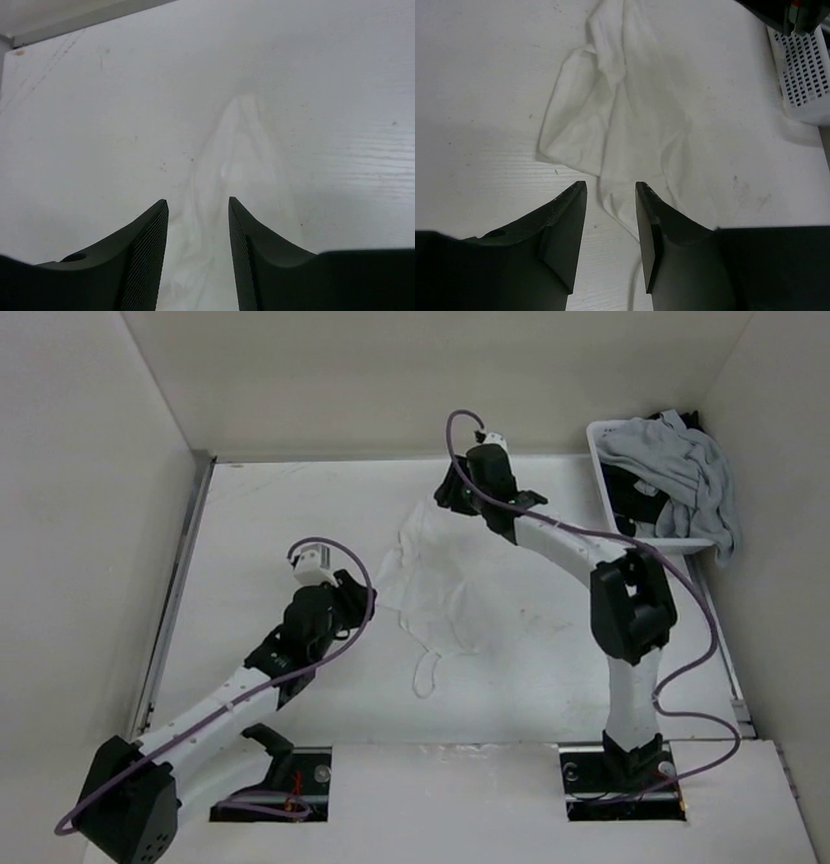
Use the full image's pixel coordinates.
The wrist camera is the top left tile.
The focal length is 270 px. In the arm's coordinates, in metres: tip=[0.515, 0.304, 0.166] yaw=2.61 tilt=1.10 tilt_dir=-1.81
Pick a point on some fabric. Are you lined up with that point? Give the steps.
Fabric: pixel (241, 155)
Where the gripper would land if lowered straight down: (270, 206)
Gap right in the image ≈ -0.026 m
Gap up in the image ≈ 0.052 m
Image right, in the arm's axes = (cos(yaw), sin(yaw)) = (cos(2.61), sin(2.61)) = (-0.862, 0.507)
Image up, in the arm's axes = (-sin(yaw), cos(yaw)) = (-0.507, -0.862)
Move = gap right × image right + gap up × image up = -0.026 × (-0.862, 0.507) + 0.052 × (-0.507, -0.862) = (-0.004, -0.058) m
Goal = tip + move = (0.515, 0.304) + (-0.004, -0.058) = (0.511, 0.246) m
Distance to move = √((-0.004)² + (-0.058)²) = 0.058 m
Lined up (within 0.02 m)? 0.058 ≥ 0.02, so no
